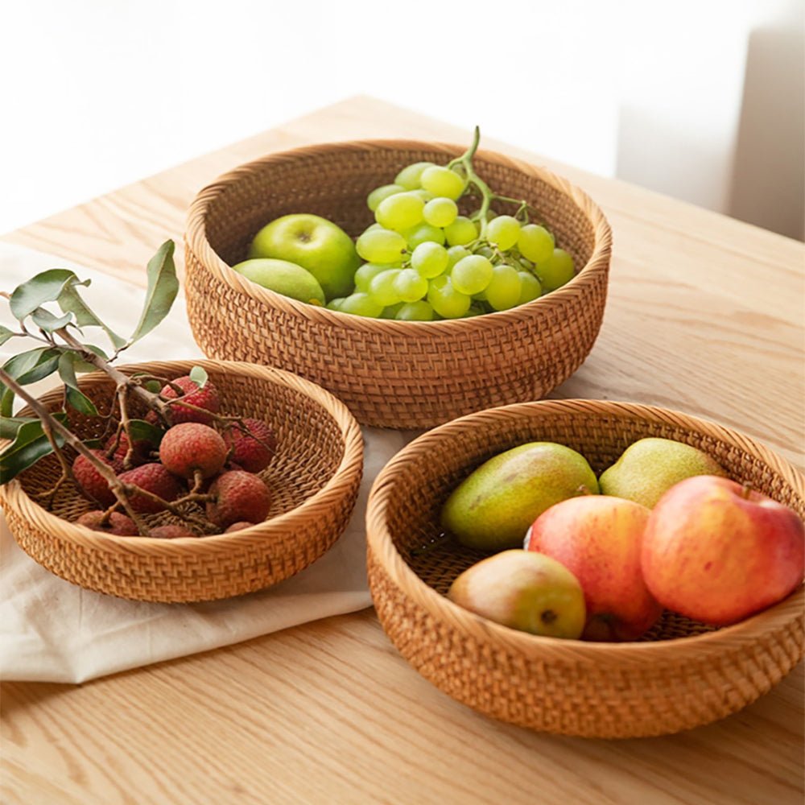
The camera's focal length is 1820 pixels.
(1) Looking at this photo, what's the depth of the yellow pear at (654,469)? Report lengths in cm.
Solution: The camera sees the yellow pear at (654,469) at a depth of 105.7 cm.
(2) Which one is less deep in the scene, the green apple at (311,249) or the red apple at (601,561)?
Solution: Comparing the green apple at (311,249) and the red apple at (601,561), the smaller distance from the camera belongs to the red apple.
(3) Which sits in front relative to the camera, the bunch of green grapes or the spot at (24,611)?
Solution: In the comparison between the bunch of green grapes and the spot at (24,611), the closer to the camera is the spot at (24,611).
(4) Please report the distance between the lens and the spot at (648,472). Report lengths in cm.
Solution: Seen from the camera, the spot at (648,472) lies at a depth of 105.9 cm.
